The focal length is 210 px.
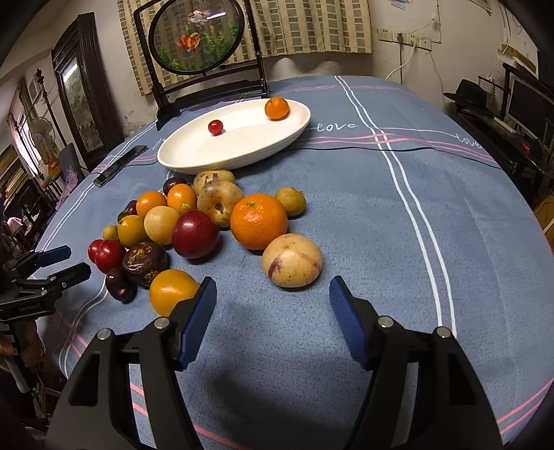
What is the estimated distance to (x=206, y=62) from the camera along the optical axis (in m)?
0.461

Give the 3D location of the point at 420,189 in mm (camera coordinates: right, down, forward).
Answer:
(156, -39, 186)

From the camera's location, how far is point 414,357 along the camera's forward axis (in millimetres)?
57

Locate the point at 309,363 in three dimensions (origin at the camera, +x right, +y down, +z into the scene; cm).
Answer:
(2.1, 8.1, 10.6)

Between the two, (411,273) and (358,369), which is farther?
(411,273)

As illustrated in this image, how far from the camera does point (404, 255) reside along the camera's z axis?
0.142 m

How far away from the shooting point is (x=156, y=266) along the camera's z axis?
16.1cm

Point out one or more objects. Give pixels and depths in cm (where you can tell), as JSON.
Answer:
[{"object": "pale speckled fruit", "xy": [291, 260], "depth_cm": 13.2}, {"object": "round goldfish screen", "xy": [197, 37]}]

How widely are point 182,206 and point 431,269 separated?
0.759ft

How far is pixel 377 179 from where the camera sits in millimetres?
207

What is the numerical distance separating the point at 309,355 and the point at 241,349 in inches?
1.68

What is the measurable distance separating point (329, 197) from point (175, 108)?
0.628 m

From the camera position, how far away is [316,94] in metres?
0.440

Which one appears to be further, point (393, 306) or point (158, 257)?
point (158, 257)

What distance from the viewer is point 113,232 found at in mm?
206

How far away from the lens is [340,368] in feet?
0.328

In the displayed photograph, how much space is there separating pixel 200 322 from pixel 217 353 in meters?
0.049

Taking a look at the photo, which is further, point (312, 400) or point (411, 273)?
point (411, 273)
